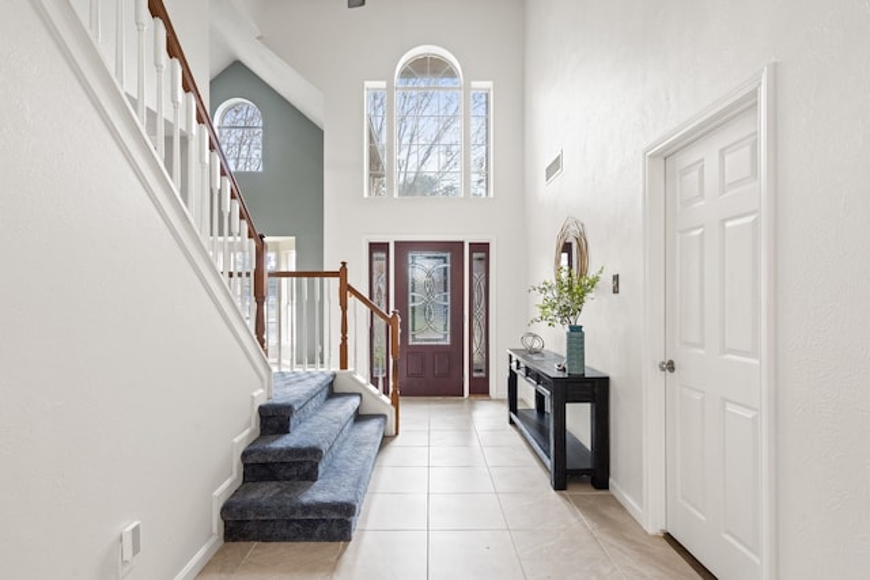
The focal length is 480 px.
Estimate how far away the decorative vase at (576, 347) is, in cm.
328.1
